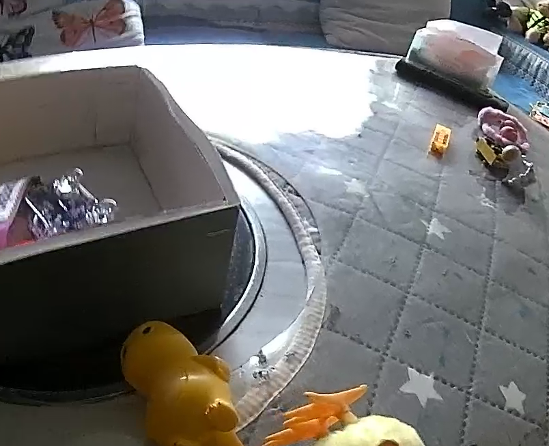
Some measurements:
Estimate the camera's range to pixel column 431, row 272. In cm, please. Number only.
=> 33.3
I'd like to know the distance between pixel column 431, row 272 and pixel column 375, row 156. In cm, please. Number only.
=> 15.2
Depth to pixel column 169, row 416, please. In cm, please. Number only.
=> 18.4
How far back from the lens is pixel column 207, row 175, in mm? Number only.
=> 262
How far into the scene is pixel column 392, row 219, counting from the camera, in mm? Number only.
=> 375
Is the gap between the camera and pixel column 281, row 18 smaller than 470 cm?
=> Yep
